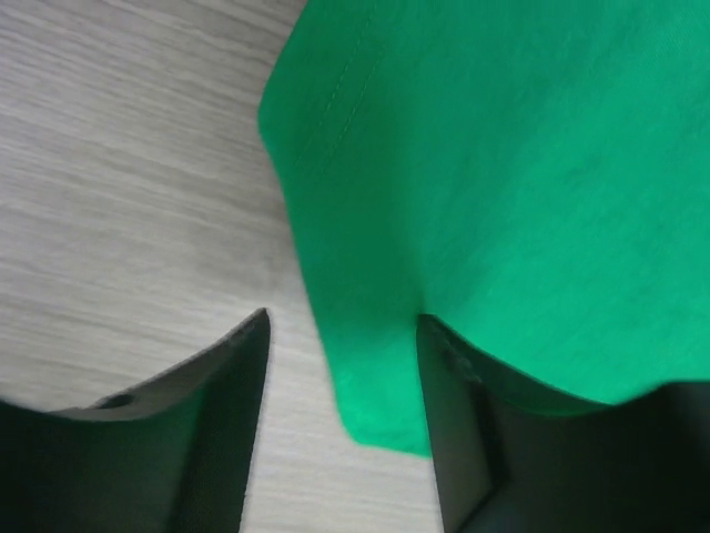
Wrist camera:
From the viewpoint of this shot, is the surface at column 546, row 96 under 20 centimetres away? Yes.
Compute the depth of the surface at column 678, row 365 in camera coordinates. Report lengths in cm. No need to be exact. Depth: 19 centimetres.
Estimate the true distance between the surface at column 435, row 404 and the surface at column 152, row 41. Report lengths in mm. That's roughly 121 millimetres.
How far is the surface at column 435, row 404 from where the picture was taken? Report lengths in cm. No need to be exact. Maybe 12 centimetres.
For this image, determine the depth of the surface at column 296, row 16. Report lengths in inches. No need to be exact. 4 inches, roughly.
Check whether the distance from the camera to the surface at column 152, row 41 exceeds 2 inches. Yes.
